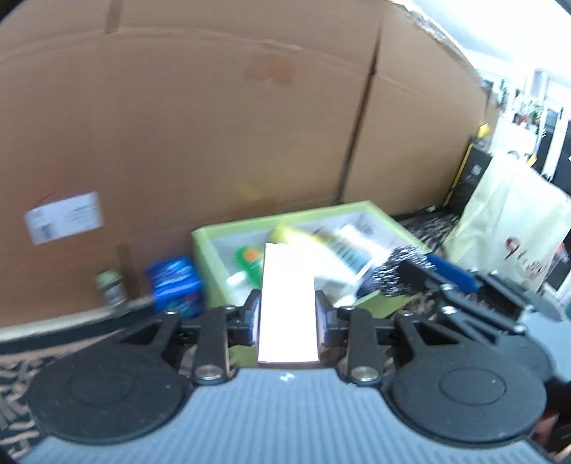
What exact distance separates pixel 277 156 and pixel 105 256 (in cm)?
23.8

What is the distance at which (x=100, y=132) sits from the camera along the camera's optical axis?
0.601 feet

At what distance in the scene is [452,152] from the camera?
0.614 meters

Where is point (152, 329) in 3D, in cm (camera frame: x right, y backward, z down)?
(-4.9, -8.3, 3.5)

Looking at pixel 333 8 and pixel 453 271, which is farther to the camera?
pixel 333 8

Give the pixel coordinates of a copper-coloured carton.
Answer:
(287, 303)

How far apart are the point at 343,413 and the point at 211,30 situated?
279mm

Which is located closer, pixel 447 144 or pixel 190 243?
pixel 190 243

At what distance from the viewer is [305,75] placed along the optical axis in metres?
0.274

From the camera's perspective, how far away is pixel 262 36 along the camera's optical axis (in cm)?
21.7

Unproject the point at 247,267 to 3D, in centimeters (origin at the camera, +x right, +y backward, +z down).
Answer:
(-3.9, -26.0, 3.4)

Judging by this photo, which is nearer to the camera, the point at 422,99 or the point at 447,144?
the point at 422,99

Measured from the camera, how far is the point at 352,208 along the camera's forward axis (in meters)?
0.412

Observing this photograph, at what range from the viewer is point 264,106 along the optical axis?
27.0cm

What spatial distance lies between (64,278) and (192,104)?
0.784 ft

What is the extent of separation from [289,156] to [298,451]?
12.71 inches

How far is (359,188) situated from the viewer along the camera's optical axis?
451 millimetres

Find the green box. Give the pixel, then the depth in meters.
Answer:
(389, 225), 0.385 meters

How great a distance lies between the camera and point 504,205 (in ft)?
1.225
